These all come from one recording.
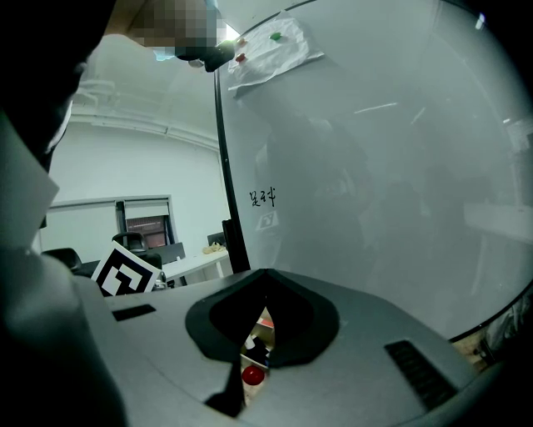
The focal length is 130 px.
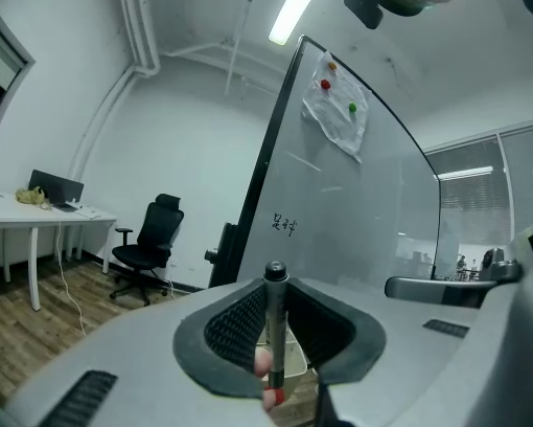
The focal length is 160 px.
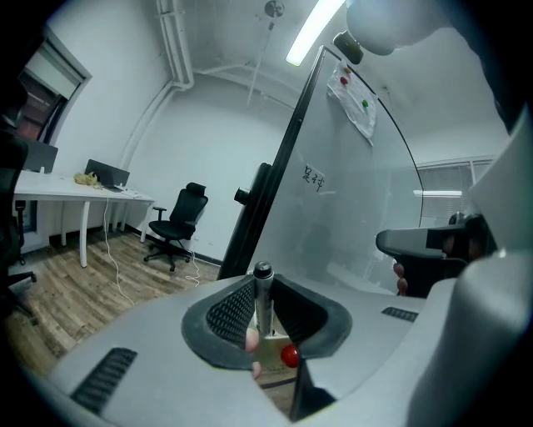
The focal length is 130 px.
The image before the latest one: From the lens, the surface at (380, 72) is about 1.35 meters away.
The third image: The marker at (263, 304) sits 0.10 meters from the camera.
